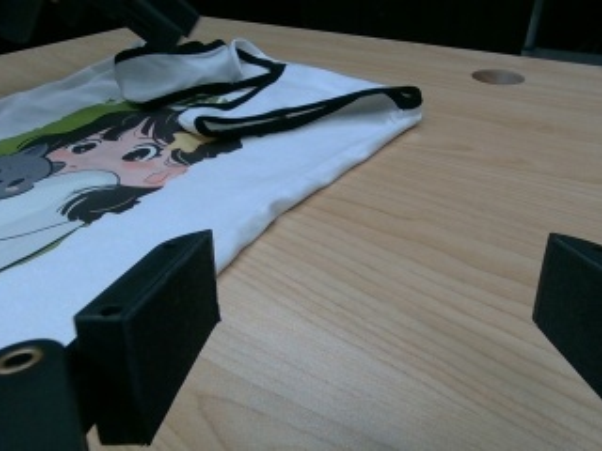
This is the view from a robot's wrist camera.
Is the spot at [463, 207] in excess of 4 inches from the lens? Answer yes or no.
yes
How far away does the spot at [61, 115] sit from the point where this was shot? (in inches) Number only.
13.9
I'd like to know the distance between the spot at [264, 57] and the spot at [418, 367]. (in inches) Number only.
13.2
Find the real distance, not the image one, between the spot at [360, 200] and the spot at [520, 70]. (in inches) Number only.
11.3
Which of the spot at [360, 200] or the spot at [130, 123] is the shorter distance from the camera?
spot at [360, 200]
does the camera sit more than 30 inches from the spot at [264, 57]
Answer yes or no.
no
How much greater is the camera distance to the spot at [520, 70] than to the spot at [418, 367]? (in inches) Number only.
9.9
